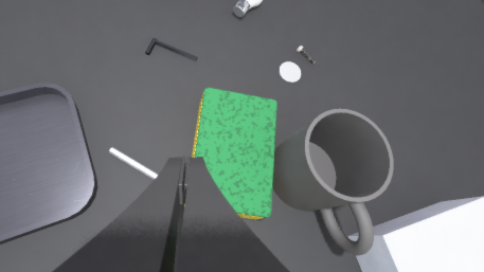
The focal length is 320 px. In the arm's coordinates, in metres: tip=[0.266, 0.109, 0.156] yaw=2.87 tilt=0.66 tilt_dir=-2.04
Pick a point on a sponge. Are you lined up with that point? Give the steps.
Sponge: pixel (238, 148)
Where the gripper would land, going straight down: (174, 191)
Gap right in the picture ≈ 0.050 m
Gap up in the picture ≈ 0.029 m
Picture right, in the arm's axes = (cos(yaw), sin(yaw)) = (cos(2.87), sin(2.87)) = (-0.963, 0.268)
Picture up, in the arm's axes = (-sin(yaw), cos(yaw)) = (-0.268, -0.963)
Move = gap right × picture right + gap up × picture up = 0.050 × (-0.963, 0.268) + 0.029 × (-0.268, -0.963) = (-0.056, -0.015) m
Goal = tip + move = (0.266, 0.109) + (-0.056, -0.015) = (0.210, 0.094) m
Distance to move = √((-0.056)² + (-0.015)²) = 0.058 m
Lined up (within 0.02 m)? 0.058 ≥ 0.02, so no
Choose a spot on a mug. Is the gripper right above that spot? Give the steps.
Mug: pixel (341, 165)
Where the gripper would land, going straight down: (174, 191)
Gap right in the picture ≈ 0.150 m
Gap up in the picture ≈ 0.020 m
Picture right, in the arm's axes = (cos(yaw), sin(yaw)) = (cos(2.87), sin(2.87)) = (-0.963, 0.268)
Picture up, in the arm's axes = (-sin(yaw), cos(yaw)) = (-0.268, -0.963)
Move = gap right × picture right + gap up × picture up = 0.150 × (-0.963, 0.268) + 0.020 × (-0.268, -0.963) = (-0.150, 0.021) m
Goal = tip + move = (0.266, 0.109) + (-0.150, 0.021) = (0.116, 0.130) m
Distance to move = √((-0.150)² + 0.021²) = 0.151 m
Lined up (within 0.02 m)? 0.151 ≥ 0.02, so no
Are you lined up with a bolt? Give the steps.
Bolt: pixel (305, 54)
Where the gripper would land, going straight down: (174, 191)
Gap right in the picture ≈ 0.137 m
Gap up in the picture ≈ 0.143 m
Picture right, in the arm's axes = (cos(yaw), sin(yaw)) = (cos(2.87), sin(2.87)) = (-0.963, 0.268)
Picture up, in the arm's axes = (-sin(yaw), cos(yaw)) = (-0.268, -0.963)
Move = gap right × picture right + gap up × picture up = 0.137 × (-0.963, 0.268) + 0.143 × (-0.268, -0.963) = (-0.170, -0.101) m
Goal = tip + move = (0.266, 0.109) + (-0.170, -0.101) = (0.096, 0.008) m
Distance to move = √((-0.170)² + (-0.101)²) = 0.198 m
Lined up (within 0.02 m)? 0.198 ≥ 0.02, so no
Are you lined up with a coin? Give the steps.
Coin: pixel (289, 72)
Where the gripper would land, going straight down: (174, 191)
Gap right in the picture ≈ 0.118 m
Gap up in the picture ≈ 0.121 m
Picture right, in the arm's axes = (cos(yaw), sin(yaw)) = (cos(2.87), sin(2.87)) = (-0.963, 0.268)
Picture up, in the arm's axes = (-sin(yaw), cos(yaw)) = (-0.268, -0.963)
Move = gap right × picture right + gap up × picture up = 0.118 × (-0.963, 0.268) + 0.121 × (-0.268, -0.963) = (-0.146, -0.085) m
Goal = tip + move = (0.266, 0.109) + (-0.146, -0.085) = (0.120, 0.024) m
Distance to move = √((-0.146)² + (-0.085)²) = 0.169 m
Lined up (within 0.02 m)? 0.169 ≥ 0.02, so no
